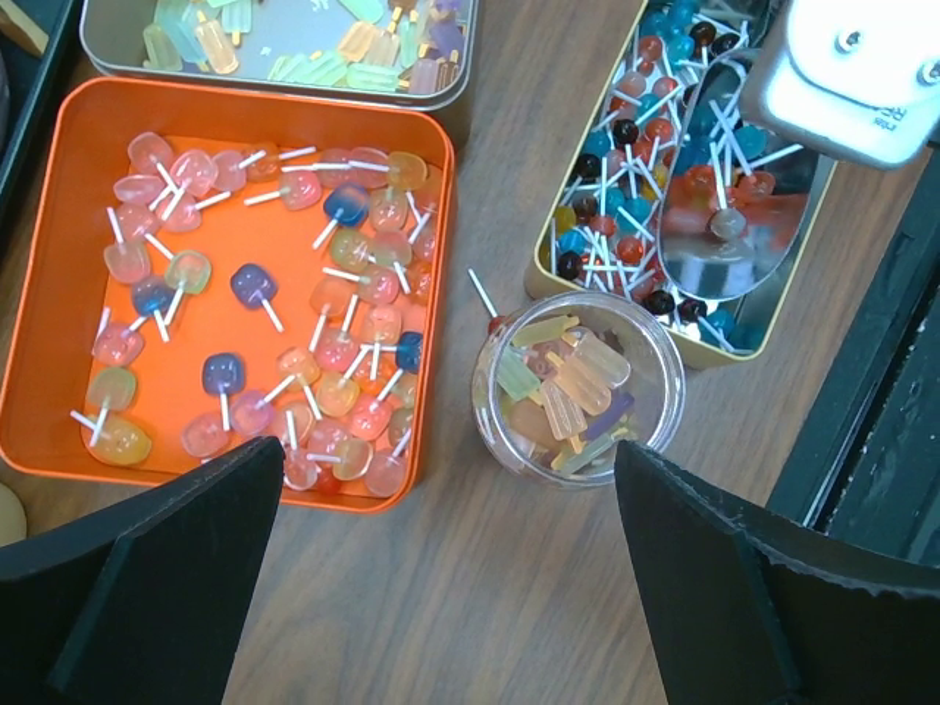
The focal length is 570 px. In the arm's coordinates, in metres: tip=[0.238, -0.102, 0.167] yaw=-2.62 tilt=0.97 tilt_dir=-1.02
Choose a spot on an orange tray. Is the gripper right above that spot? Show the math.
Orange tray: pixel (50, 367)
Where the gripper would land: (471, 441)
Gap right in the image ≈ -0.200 m
Gap up in the image ≈ 0.034 m
Image right, in the arm's axes = (cos(yaw), sin(yaw)) = (cos(-2.62), sin(-2.62)) = (-0.867, -0.498)
Image up, in the arm's axes = (-sin(yaw), cos(yaw)) = (0.498, -0.867)
Move = gap right × image right + gap up × image up = -0.200 × (-0.867, -0.498) + 0.034 × (0.498, -0.867) = (0.190, 0.070) m
Target = tip + move = (0.238, -0.102) + (0.190, 0.070) = (0.428, -0.032) m
Length of the move = √(0.190² + 0.070²) = 0.202 m
Lined up (within 0.02 m)? 0.202 ≥ 0.02, so no
